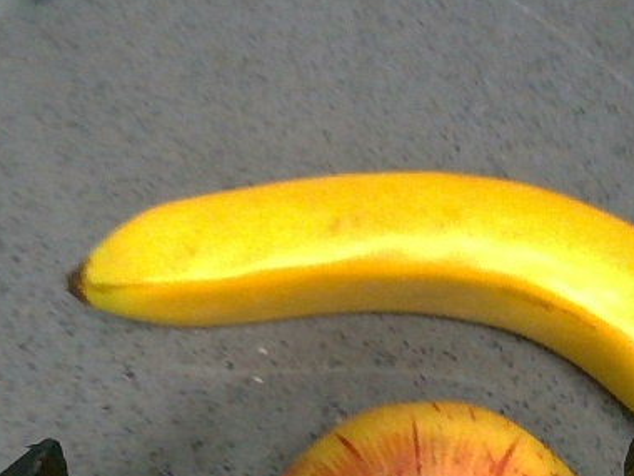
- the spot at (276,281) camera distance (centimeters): 17.7
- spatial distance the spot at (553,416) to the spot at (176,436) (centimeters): 10.5
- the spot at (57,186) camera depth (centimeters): 23.2
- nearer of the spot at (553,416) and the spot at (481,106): spot at (553,416)
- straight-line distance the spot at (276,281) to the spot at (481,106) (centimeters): 12.9
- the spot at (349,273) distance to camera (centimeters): 17.8
